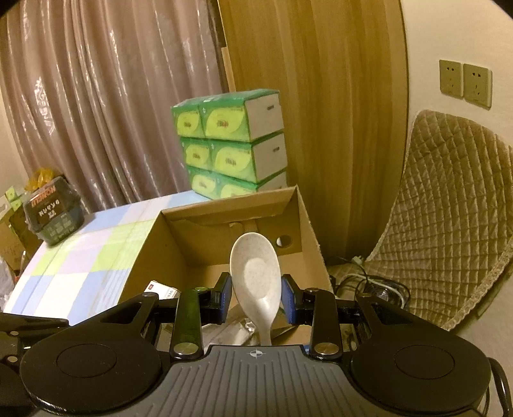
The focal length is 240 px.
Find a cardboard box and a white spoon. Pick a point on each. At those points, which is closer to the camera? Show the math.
Cardboard box: pixel (259, 159), depth ≈ 42.5 cm
White spoon: pixel (255, 272), depth ≈ 14.9 cm
Depths: 14.9 < 42.5
Answer: white spoon
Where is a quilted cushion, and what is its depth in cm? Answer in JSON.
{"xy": [446, 242], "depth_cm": 42.8}
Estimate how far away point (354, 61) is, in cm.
48.0
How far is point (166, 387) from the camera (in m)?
0.04
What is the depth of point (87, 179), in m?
1.38
